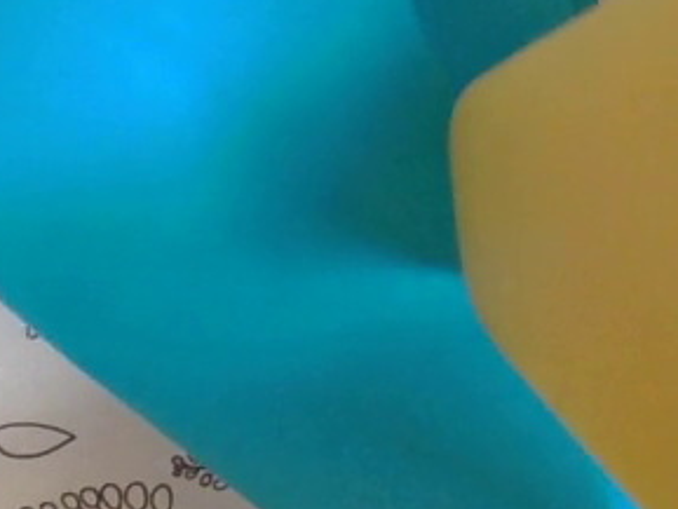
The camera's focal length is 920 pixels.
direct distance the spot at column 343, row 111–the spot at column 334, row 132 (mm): 2
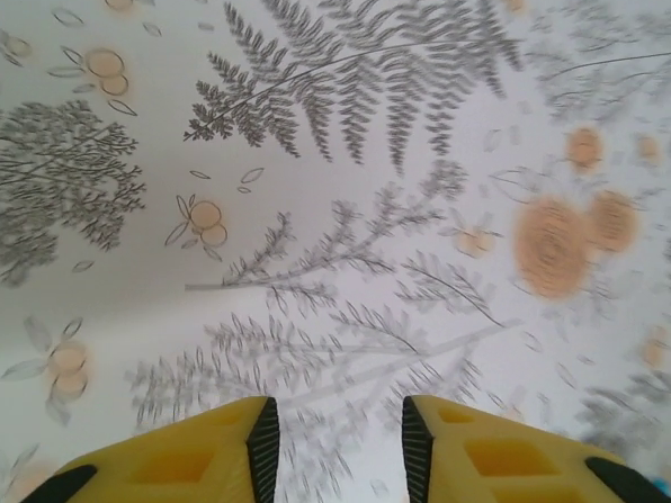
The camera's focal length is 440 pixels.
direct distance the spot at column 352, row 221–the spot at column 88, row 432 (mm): 113
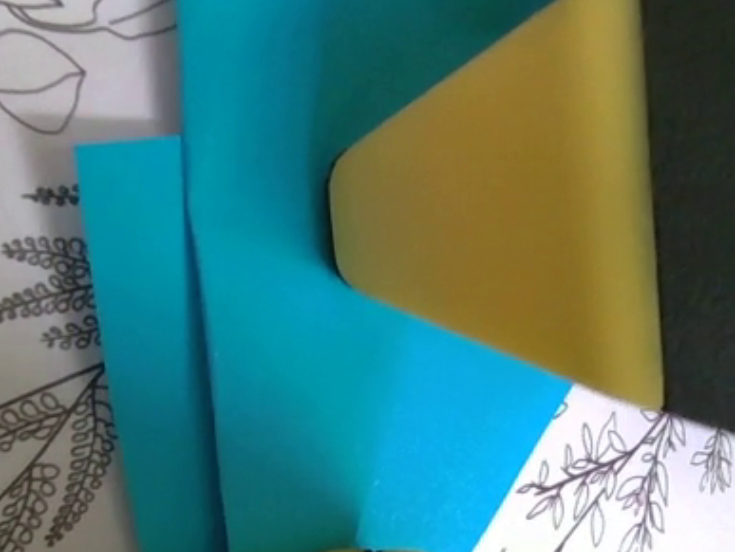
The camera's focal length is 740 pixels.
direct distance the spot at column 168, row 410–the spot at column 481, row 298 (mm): 36
